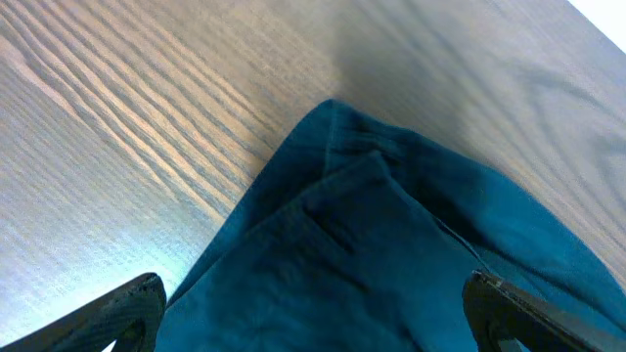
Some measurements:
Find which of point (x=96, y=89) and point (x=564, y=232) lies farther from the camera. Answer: Point (x=564, y=232).
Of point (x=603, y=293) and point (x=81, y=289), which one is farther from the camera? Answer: Point (x=603, y=293).
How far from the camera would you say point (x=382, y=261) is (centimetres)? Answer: Approx. 21.7 centimetres.
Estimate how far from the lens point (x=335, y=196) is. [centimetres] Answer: Approx. 21.7 centimetres.
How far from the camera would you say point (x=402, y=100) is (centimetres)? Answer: Approx. 23.8 centimetres.
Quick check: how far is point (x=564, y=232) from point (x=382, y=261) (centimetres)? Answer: Approx. 15.5 centimetres.
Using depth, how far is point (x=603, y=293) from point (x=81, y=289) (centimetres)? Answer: Approx. 36.6 centimetres.
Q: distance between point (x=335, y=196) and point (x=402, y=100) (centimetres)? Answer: Approx. 9.0 centimetres.
